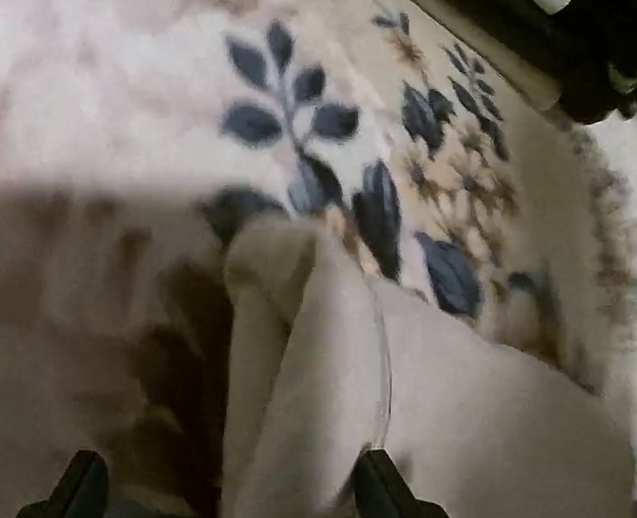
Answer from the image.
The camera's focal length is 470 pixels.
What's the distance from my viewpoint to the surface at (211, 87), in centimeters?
16.1 centimeters
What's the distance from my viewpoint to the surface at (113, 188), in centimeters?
13.3 centimeters
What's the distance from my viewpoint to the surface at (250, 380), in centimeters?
12.2 centimeters
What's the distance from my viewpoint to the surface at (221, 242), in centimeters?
15.0 centimeters
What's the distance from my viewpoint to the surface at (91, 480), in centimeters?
8.5 centimeters
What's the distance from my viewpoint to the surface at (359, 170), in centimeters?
19.4 centimeters
